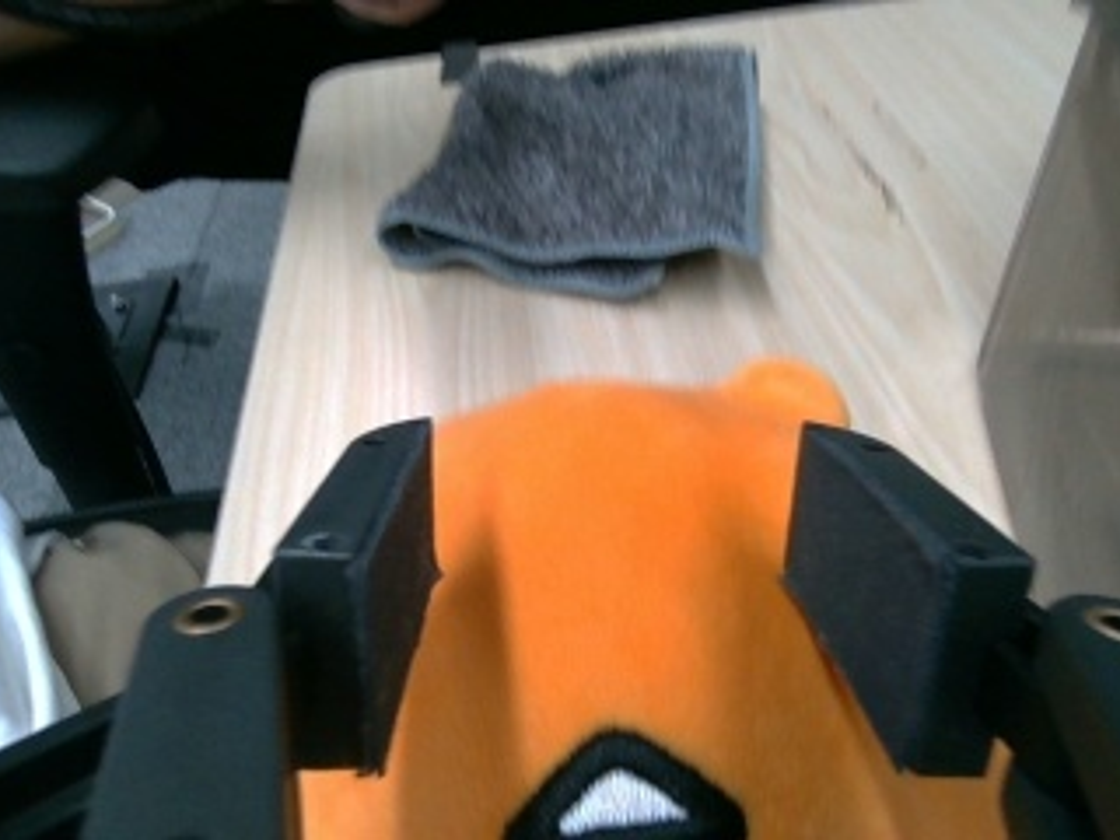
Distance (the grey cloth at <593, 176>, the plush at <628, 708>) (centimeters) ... 26.2
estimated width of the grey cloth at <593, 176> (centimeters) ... 14.0
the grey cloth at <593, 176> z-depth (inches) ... 12.0
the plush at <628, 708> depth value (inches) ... 3.0
